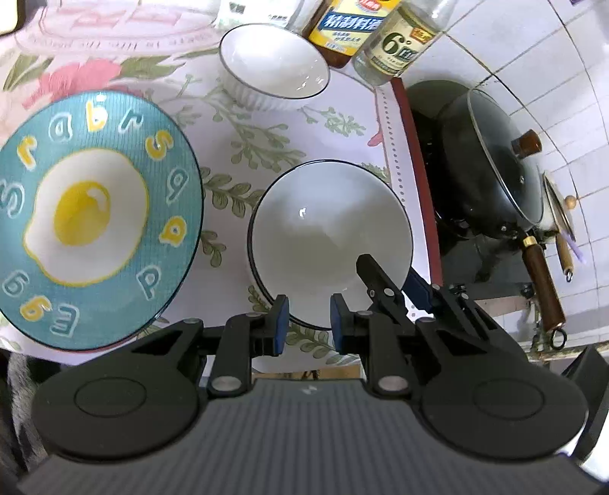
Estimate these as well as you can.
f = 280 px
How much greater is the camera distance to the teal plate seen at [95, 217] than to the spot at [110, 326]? 2.5 cm
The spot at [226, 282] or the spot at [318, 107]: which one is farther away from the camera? the spot at [318, 107]
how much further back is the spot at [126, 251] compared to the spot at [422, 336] 9.8 cm
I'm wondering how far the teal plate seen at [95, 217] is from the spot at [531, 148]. 55.6 cm
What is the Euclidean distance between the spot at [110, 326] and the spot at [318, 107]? 32.0 cm
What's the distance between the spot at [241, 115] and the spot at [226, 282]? 17.5 cm
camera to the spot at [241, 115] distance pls 28.0 cm
